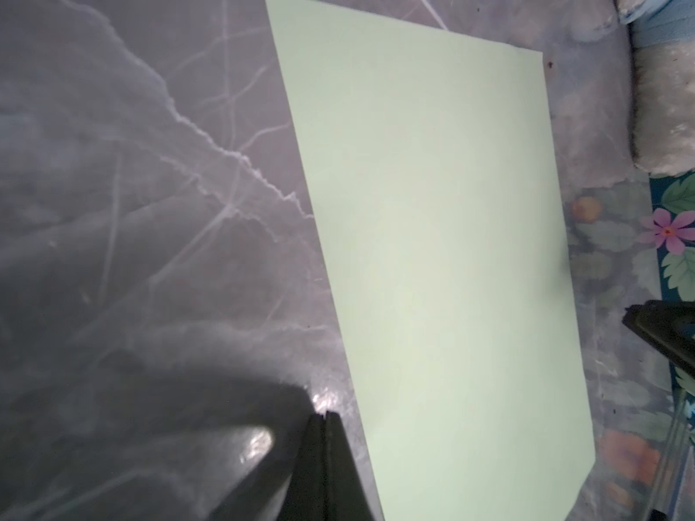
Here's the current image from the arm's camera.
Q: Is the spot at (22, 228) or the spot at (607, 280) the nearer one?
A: spot at (22, 228)
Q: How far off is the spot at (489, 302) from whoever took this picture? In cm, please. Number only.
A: 15.7
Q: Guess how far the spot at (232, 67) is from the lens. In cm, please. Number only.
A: 8.4
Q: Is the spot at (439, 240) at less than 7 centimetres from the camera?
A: no
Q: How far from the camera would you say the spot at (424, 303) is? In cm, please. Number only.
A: 12.8
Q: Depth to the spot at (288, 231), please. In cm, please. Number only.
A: 9.3
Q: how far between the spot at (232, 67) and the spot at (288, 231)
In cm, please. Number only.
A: 4.8
